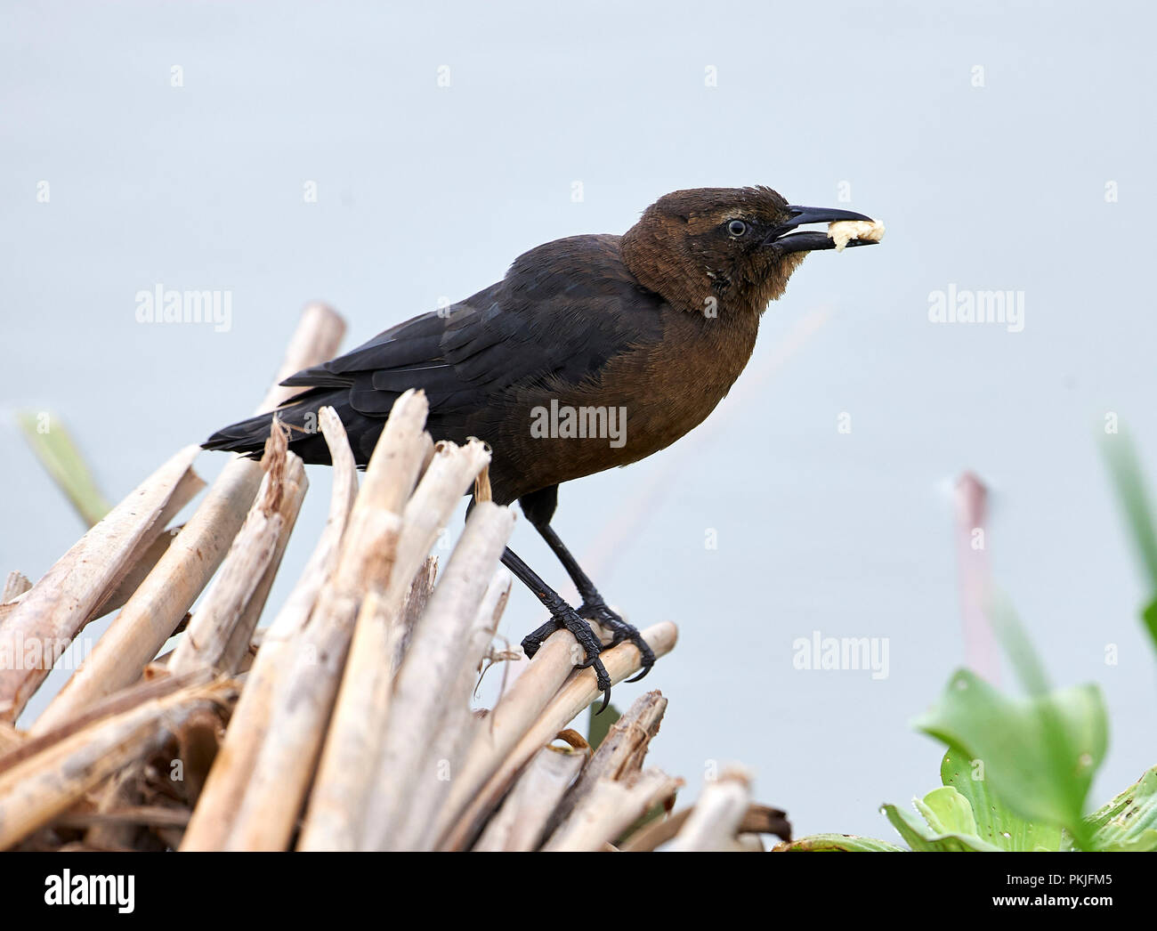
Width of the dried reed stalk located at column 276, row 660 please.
16 millimeters
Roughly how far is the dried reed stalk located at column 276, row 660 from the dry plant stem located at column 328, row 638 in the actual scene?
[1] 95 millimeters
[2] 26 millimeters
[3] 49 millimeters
2
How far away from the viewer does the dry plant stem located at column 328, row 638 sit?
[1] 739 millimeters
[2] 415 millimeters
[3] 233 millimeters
1
